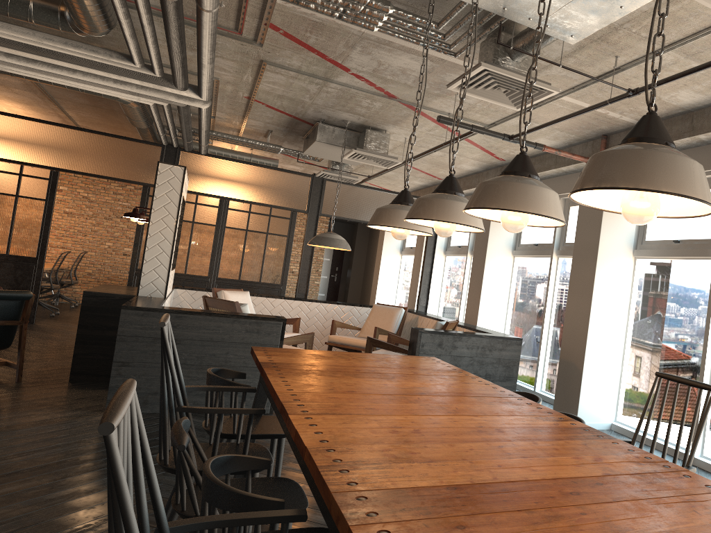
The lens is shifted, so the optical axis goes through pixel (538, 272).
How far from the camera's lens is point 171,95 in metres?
5.45

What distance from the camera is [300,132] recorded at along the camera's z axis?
791 cm

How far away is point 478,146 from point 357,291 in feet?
31.1

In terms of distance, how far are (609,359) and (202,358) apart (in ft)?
12.3

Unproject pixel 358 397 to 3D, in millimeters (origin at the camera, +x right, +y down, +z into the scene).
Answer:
(-745, 518, 2395)

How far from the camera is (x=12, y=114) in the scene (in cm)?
721

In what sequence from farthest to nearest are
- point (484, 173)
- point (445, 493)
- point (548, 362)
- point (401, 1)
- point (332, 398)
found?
point (484, 173) → point (548, 362) → point (401, 1) → point (332, 398) → point (445, 493)

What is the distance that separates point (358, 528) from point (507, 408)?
55.3 inches

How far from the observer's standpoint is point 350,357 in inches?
138

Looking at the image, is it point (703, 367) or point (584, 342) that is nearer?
point (703, 367)

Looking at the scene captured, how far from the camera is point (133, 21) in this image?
4.70 meters

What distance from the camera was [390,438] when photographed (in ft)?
6.06

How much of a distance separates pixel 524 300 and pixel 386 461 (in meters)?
6.62

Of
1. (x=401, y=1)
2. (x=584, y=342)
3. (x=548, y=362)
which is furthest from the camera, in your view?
(x=548, y=362)

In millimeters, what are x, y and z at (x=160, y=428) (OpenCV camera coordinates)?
(-1491, 617, 2282)

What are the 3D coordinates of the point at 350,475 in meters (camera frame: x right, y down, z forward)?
(-0.48, 0.51, 1.46)

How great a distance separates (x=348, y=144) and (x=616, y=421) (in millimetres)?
4738

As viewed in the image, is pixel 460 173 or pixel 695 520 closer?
pixel 695 520

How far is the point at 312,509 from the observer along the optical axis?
3.13 meters

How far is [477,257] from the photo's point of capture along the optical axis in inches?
339

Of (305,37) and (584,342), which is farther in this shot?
(584,342)

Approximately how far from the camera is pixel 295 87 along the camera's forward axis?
5920 millimetres

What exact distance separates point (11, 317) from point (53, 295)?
699cm
